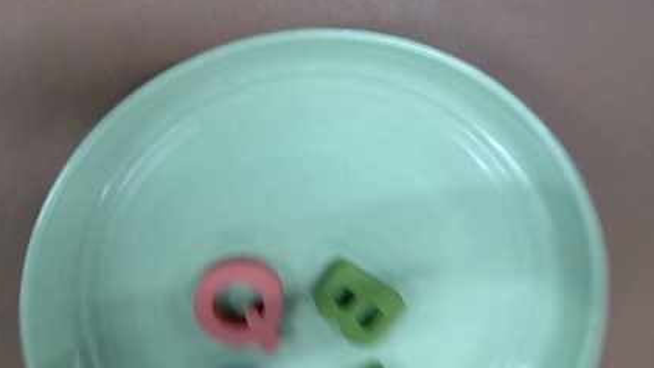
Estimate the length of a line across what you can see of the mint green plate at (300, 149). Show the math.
Physical span ~ 19.4 cm
Edges: (22, 285), (605, 285)
Span in the image = 605 - 22 = 583 px
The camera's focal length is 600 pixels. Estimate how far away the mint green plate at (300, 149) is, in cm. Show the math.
Distance = focal length * physical span / span in the image = 600 * 19.4 / 583 = 20.0 cm
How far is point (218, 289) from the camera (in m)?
0.220
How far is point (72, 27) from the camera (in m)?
0.200
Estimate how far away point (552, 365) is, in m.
0.223
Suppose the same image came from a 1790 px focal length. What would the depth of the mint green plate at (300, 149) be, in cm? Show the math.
Distance = focal length * physical span / span in the image = 1790 * 19.4 / 583 = 59.6 cm
